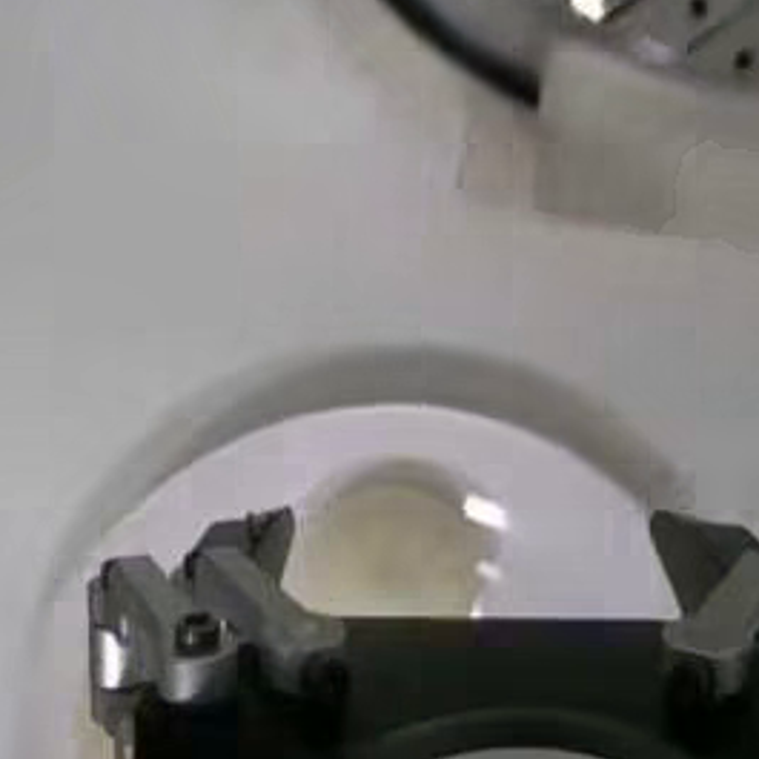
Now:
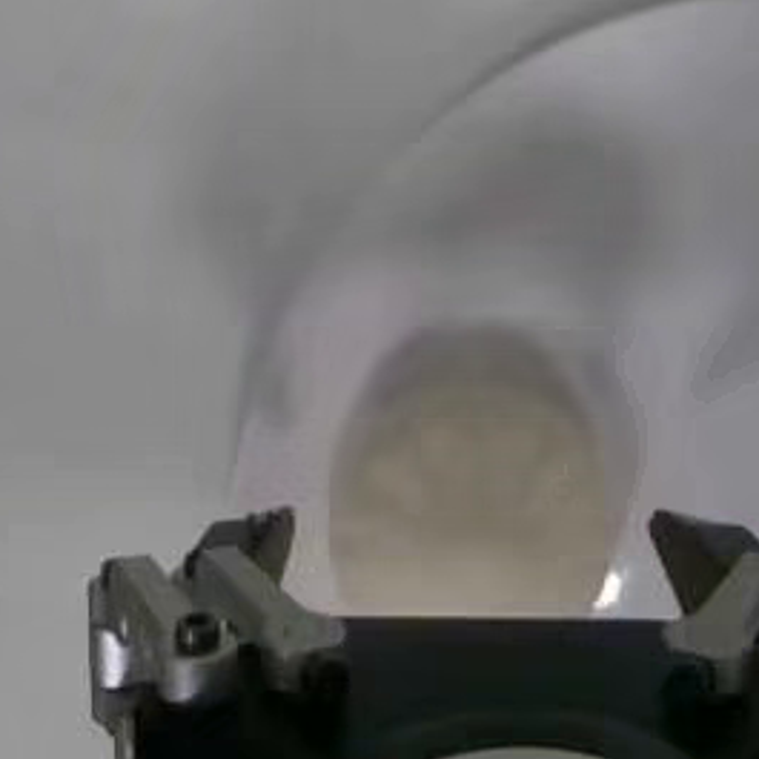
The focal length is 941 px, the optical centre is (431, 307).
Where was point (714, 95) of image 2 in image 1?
[366, 445]
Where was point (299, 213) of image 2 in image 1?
[79, 499]
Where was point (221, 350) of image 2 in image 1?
[16, 593]
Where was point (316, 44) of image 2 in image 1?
[100, 380]
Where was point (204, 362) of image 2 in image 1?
[3, 601]
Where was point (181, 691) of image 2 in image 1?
on the gripper
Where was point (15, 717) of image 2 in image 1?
out of view
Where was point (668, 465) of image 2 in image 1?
hidden
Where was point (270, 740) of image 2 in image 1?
on the gripper
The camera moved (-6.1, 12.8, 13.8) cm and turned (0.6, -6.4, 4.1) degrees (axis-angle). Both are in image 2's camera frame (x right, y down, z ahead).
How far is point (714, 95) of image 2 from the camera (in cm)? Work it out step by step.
Match in image 1: (366, 445)
Lens distortion: small
Corrected for the turn = (366, 445) rotated by (-0.6, 6.4, -4.1) degrees = (482, 455)
Shift in y = 455 - 95 = 360 px
Pixels from centre = 455 - 307 = 148 px
Depth = (focal length * move down - pixels from centre * move ahead) / shift = (941 * 12.8 - 148 * 13.8) / 360 = (12044.8 - 2042.4) / 360 = 10002.4 / 360 = 27.8 cm
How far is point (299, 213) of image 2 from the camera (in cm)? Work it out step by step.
Match in image 1: (79, 499)
Lens distortion: small
Corrected for the turn = (79, 499) rotated by (-0.6, 6.4, -4.1) degrees = (208, 523)
Shift in y = 523 - 213 = 310 px
Pixels from centre = 523 - 307 = 216 px
Depth = (focal length * move down - pixels from centre * move ahead) / shift = (941 * 12.8 - 216 * 13.8) / 310 = (12044.8 - 2980.8) / 310 = 9064 / 310 = 29.2 cm
